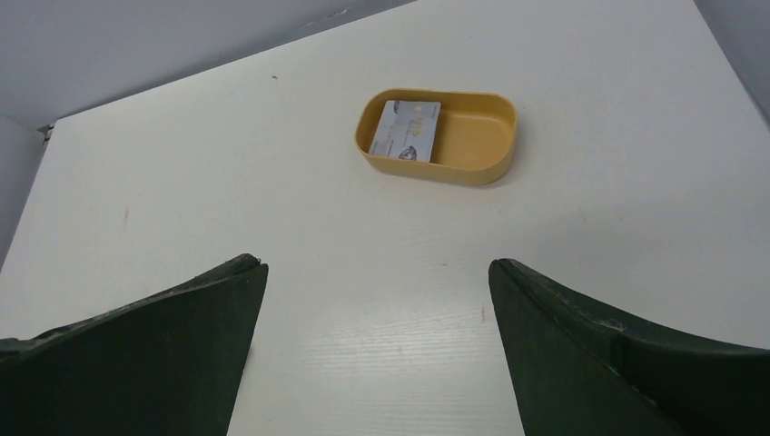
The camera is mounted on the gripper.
The distance from the camera to the tray is 47 centimetres.
The card measures 7 centimetres across.
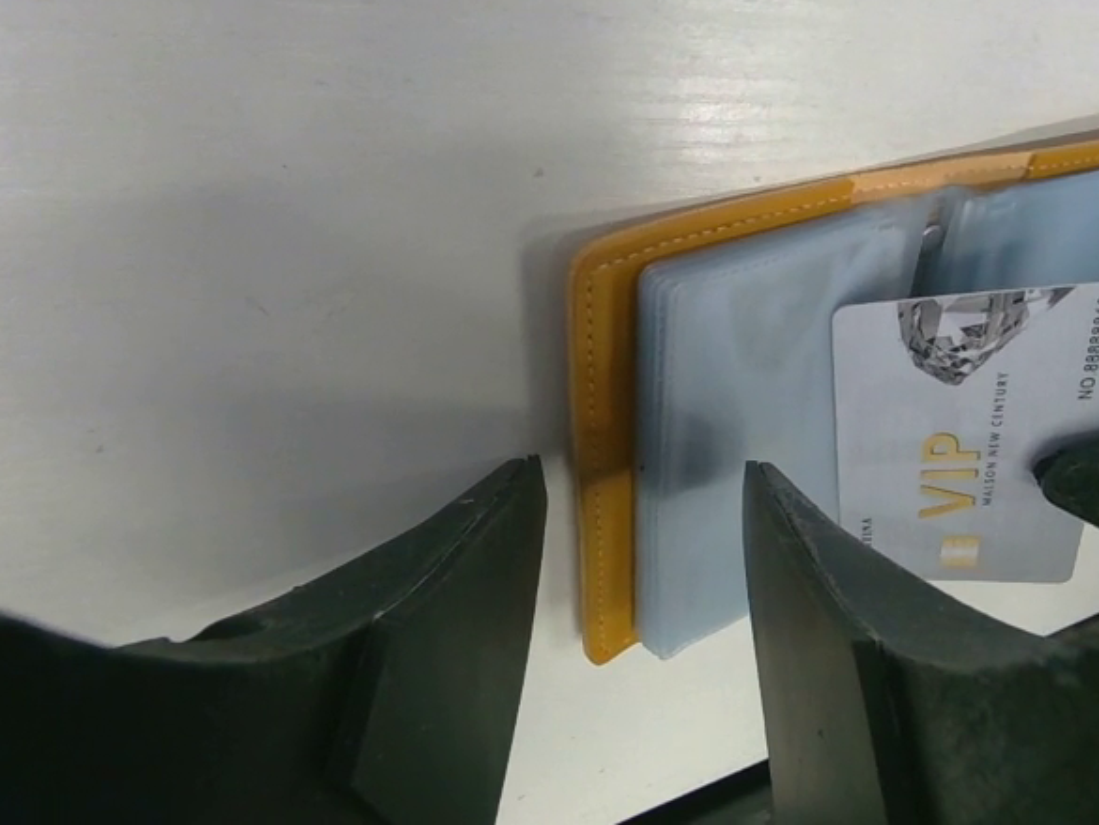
The distance from the camera to the pale credit card is 17 centimetres.
The pale credit card measures 5 centimetres across.
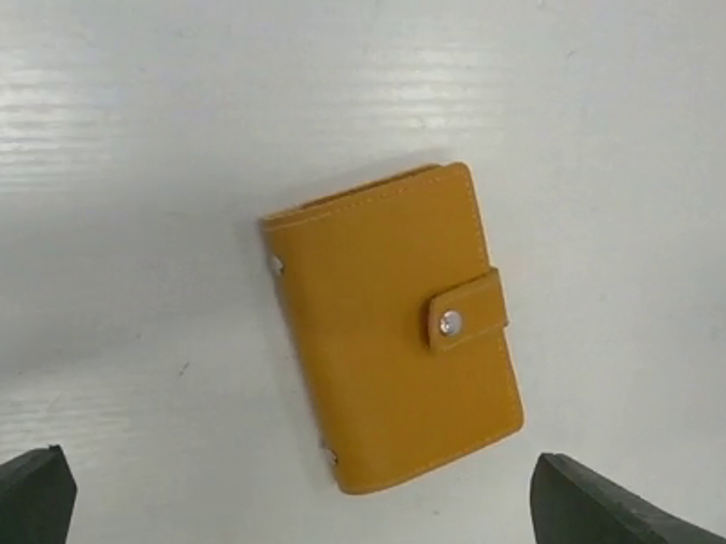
The distance from the camera to the holder is 27 centimetres.
The holder measures 8 centimetres across.
